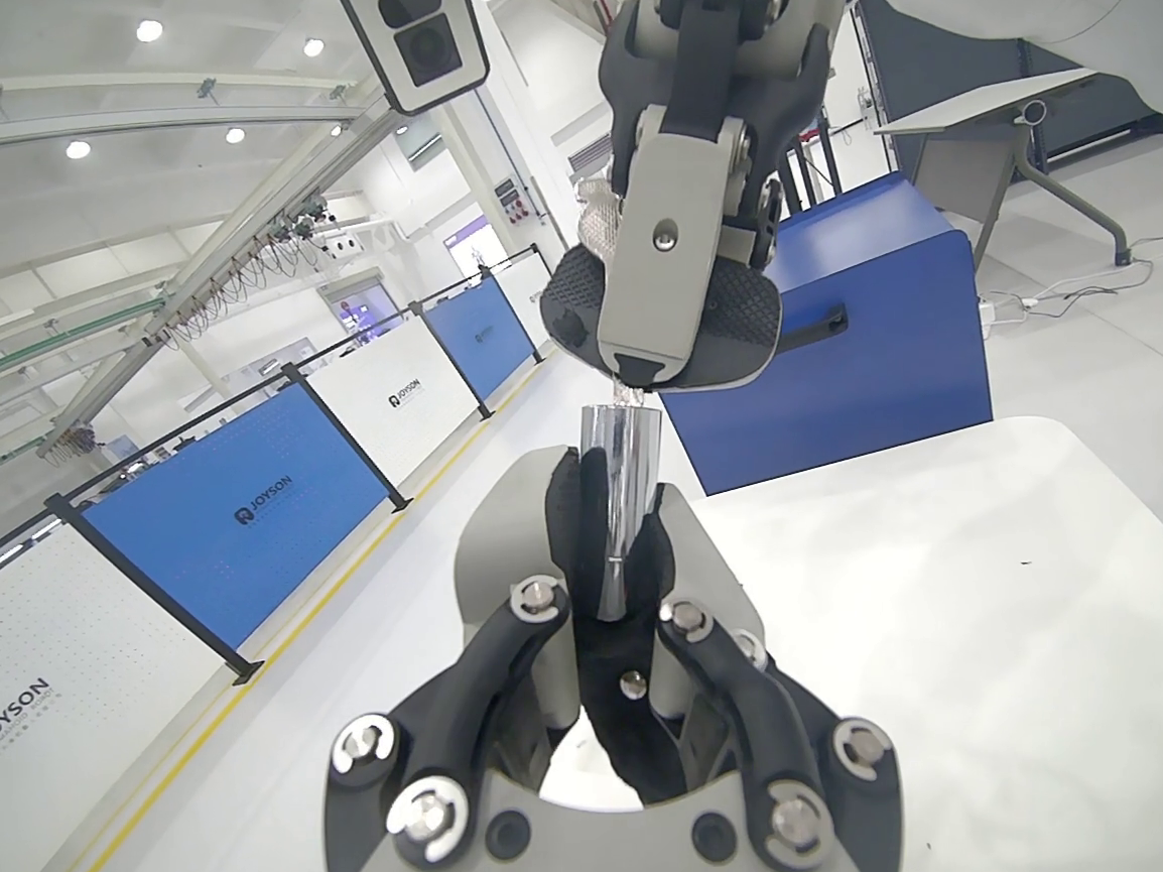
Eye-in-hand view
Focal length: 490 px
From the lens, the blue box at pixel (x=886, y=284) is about 54 cm away.
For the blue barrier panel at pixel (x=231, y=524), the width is 92 cm.
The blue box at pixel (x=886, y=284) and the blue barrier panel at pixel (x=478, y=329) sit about 473 cm from each other.
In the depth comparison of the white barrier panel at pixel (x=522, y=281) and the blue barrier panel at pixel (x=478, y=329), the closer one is the blue barrier panel.
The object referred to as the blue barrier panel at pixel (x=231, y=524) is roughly 133 cm long.
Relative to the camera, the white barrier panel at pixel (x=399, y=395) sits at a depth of 379 cm.
